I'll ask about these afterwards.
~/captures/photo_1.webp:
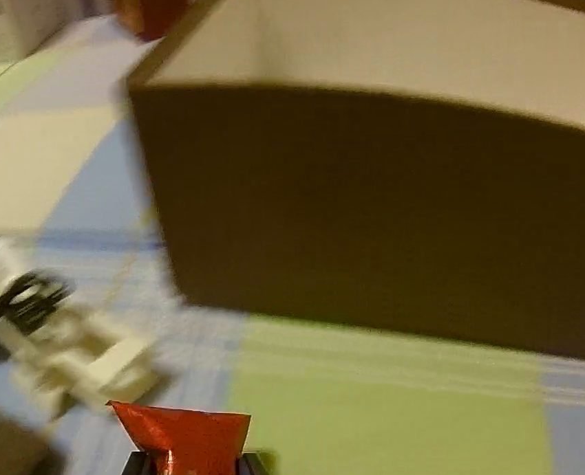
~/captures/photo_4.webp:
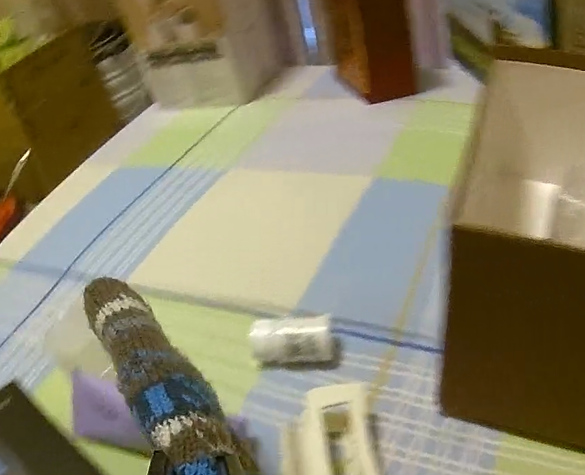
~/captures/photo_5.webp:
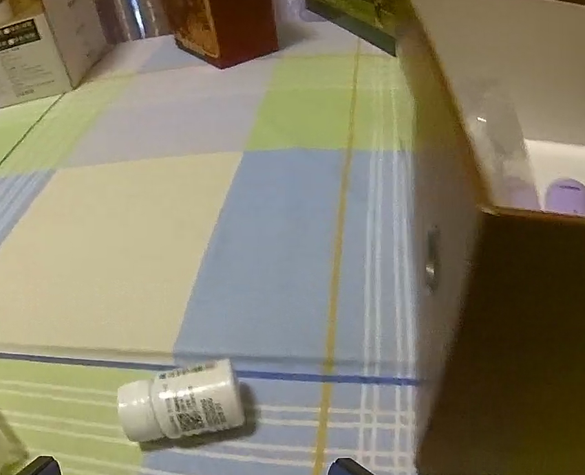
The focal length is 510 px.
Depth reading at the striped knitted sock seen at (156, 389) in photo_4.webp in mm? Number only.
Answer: 130
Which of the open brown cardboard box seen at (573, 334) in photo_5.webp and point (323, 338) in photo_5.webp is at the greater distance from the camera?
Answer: point (323, 338) in photo_5.webp
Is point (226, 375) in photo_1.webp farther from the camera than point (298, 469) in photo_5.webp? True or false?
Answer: true
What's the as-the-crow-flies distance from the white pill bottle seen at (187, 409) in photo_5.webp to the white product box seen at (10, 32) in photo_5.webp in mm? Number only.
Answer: 436
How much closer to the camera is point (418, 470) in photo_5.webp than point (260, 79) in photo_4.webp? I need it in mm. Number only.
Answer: 491
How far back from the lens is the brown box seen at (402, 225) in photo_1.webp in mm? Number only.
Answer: 195
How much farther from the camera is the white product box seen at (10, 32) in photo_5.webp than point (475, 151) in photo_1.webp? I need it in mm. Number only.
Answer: 261
